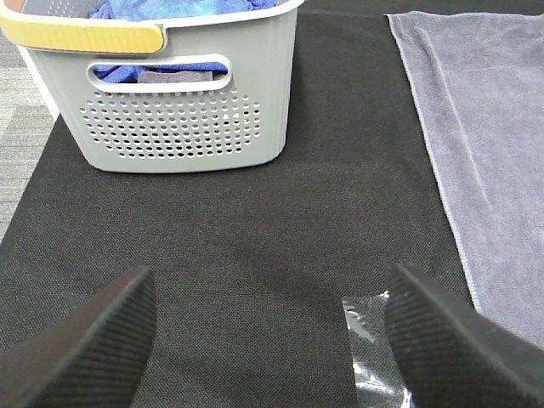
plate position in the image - no plate visible
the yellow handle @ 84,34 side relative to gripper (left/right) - left
